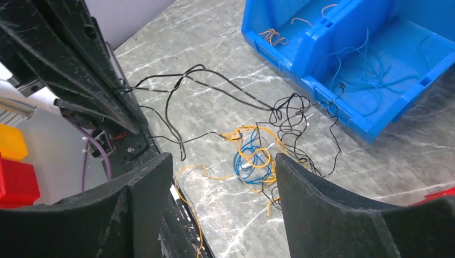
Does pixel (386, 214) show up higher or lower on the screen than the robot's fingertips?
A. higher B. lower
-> B. lower
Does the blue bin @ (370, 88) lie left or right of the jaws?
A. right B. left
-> A. right
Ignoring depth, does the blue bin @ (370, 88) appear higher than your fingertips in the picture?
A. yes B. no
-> A. yes
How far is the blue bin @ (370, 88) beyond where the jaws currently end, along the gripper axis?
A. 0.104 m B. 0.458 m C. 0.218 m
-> C. 0.218 m
